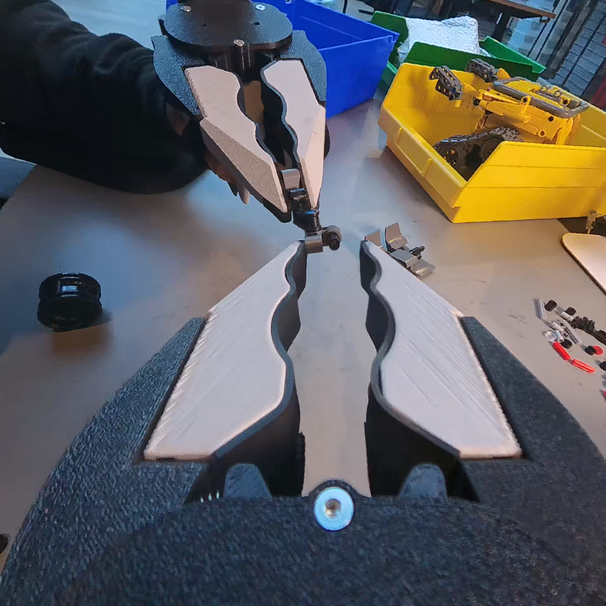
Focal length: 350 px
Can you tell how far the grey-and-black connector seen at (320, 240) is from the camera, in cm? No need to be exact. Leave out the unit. 15
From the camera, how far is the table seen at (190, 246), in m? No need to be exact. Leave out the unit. 0.30
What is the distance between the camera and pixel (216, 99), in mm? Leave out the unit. 176
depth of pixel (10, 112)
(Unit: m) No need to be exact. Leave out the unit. 0.32
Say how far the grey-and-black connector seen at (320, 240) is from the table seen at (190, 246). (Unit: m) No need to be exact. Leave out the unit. 0.18
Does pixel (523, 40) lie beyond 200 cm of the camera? Yes.
